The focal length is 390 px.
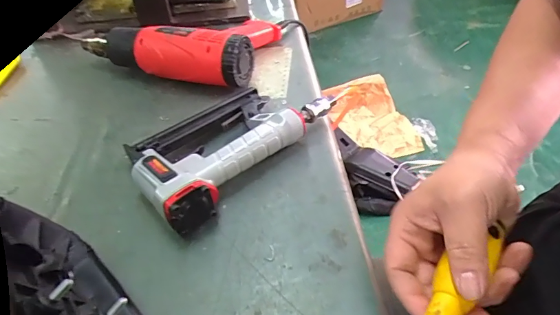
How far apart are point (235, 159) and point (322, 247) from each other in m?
0.124

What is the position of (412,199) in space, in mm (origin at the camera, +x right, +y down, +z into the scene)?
(106, 33, 310)

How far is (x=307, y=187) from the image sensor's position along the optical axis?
0.406 meters

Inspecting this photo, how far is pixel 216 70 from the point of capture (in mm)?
518

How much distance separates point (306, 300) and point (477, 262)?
0.133m

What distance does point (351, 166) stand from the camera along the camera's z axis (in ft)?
4.450

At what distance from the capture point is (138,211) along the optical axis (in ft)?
1.283

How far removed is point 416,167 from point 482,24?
1.264 meters

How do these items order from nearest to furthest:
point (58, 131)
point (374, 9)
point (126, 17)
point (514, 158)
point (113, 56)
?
point (514, 158) → point (58, 131) → point (113, 56) → point (126, 17) → point (374, 9)

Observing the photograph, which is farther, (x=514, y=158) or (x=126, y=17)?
(x=126, y=17)

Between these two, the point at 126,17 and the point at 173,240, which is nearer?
the point at 173,240

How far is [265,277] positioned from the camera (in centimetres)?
33.4

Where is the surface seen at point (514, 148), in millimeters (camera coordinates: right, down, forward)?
(189, -7, 313)

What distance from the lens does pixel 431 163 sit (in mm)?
1451

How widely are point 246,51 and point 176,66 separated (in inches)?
3.78

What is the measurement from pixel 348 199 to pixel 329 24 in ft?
7.022

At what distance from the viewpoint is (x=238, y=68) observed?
1.669ft

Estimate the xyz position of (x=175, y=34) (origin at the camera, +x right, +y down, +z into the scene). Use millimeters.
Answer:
(-140, -163, 517)

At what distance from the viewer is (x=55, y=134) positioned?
1.570 ft

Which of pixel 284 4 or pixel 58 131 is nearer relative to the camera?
pixel 58 131

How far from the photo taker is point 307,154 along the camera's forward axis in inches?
17.29

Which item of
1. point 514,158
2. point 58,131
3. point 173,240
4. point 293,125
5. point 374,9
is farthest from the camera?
point 374,9

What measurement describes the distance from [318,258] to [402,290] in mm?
80
